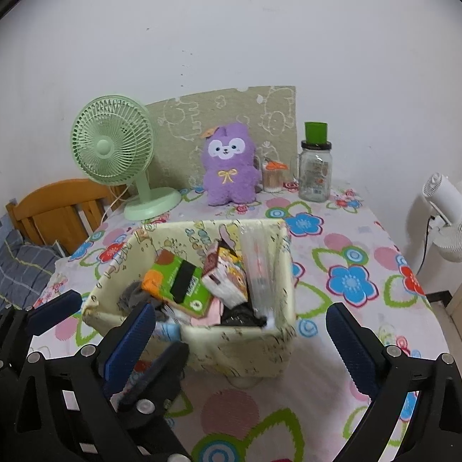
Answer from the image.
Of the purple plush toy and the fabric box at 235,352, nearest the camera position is the fabric box.
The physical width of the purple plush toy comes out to 12 centimeters.
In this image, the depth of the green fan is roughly 35 centimeters.
